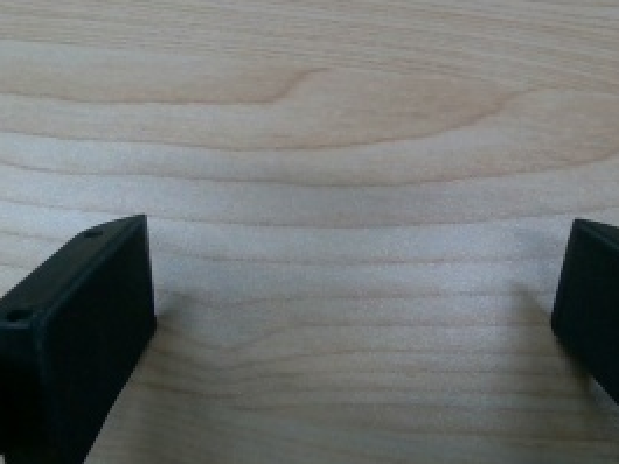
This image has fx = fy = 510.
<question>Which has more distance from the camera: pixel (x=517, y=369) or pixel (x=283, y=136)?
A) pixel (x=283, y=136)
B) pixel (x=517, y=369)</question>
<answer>A</answer>
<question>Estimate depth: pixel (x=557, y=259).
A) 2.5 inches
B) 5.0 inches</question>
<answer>B</answer>
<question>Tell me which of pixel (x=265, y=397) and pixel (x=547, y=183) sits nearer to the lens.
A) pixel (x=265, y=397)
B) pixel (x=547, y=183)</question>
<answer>A</answer>
